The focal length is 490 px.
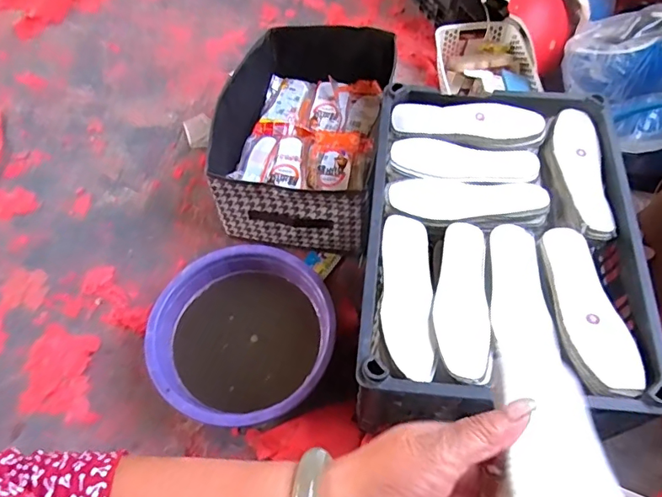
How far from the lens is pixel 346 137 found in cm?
99.0

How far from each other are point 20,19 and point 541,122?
54.45 inches

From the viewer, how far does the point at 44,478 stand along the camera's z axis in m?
0.278

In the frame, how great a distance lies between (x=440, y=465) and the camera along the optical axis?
24.6 cm

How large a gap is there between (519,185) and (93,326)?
2.531 ft

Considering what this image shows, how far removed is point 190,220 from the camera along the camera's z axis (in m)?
1.023

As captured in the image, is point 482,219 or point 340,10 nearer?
point 482,219

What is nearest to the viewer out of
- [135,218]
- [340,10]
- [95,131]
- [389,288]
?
[389,288]

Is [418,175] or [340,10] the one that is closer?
[418,175]

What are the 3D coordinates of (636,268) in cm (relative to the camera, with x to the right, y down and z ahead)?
(38.1, 2.5, 61.5)

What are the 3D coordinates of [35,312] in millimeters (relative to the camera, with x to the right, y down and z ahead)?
(-556, 120, 928)

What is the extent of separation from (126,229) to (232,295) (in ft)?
1.065

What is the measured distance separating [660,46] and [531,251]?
1.496ft

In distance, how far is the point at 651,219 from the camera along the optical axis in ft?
2.954

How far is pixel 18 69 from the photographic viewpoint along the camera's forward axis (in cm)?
127.8

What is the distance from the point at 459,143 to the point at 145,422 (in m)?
0.675

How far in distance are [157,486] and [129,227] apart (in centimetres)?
83.2

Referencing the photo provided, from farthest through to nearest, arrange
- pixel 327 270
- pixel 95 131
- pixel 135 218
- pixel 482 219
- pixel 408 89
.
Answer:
1. pixel 95 131
2. pixel 135 218
3. pixel 327 270
4. pixel 408 89
5. pixel 482 219

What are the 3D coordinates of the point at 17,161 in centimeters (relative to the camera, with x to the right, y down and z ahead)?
(-71.5, -19.9, 112.3)

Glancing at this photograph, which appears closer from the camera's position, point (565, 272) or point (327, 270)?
point (565, 272)

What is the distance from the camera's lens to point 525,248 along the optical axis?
2.226 feet

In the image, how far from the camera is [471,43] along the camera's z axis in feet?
3.958

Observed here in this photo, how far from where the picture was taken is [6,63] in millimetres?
1275
